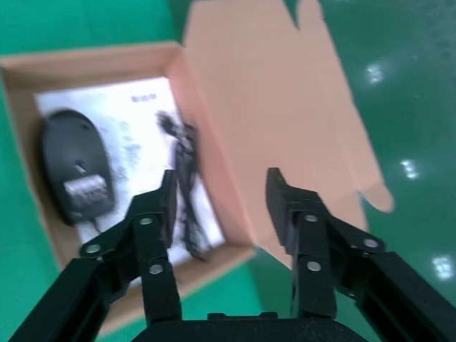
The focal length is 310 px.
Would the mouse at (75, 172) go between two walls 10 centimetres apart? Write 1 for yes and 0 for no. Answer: 1
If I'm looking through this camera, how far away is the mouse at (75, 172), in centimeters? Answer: approx. 27.5 centimetres
